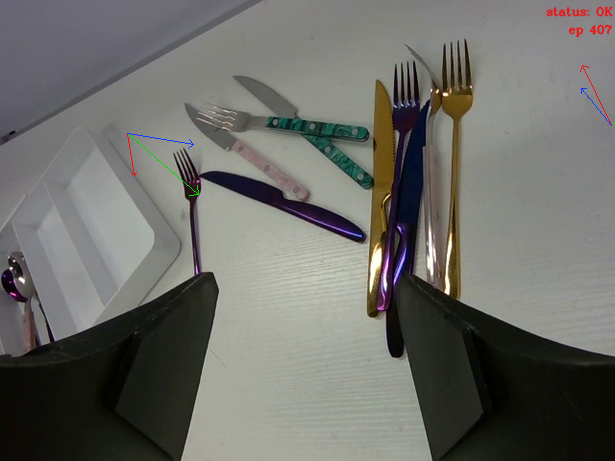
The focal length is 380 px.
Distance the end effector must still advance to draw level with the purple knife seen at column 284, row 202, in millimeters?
175 mm
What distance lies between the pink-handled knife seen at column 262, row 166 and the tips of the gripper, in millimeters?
253 mm
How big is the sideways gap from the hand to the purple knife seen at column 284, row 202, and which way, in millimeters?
Left by 21 mm
